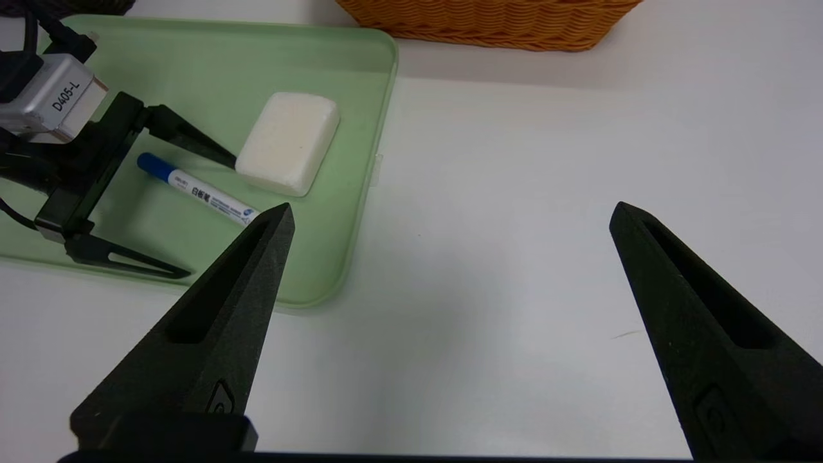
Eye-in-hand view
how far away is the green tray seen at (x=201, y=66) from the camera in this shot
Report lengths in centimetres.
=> 40.9 cm
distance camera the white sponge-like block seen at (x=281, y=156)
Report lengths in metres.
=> 0.326 m
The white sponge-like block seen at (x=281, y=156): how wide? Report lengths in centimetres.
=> 6.2 cm
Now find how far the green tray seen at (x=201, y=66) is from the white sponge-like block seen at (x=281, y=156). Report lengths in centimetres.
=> 17.1 cm
